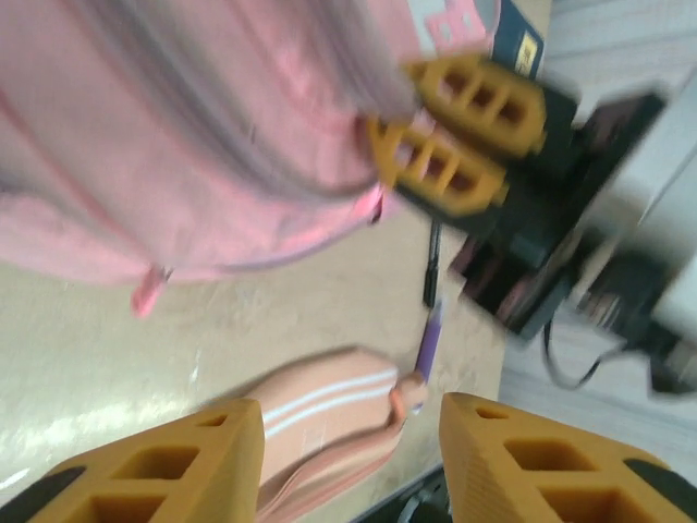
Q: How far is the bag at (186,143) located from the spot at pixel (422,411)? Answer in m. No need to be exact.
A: ~0.43 meters
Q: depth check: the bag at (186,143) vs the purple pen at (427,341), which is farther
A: the purple pen
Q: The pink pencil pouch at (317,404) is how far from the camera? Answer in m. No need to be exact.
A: ~0.34 meters
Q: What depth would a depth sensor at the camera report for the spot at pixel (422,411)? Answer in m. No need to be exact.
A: ~0.49 meters
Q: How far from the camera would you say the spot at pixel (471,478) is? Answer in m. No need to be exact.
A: ~0.07 meters
